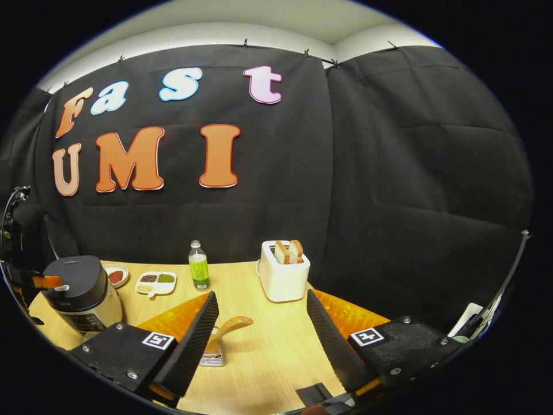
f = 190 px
point x=153, y=313 vs point x=374, y=121 closest	Point x=153, y=313
farther of point x=126, y=292 and point x=218, y=97	Point x=218, y=97
point x=237, y=121 observed depth	0.678 metres
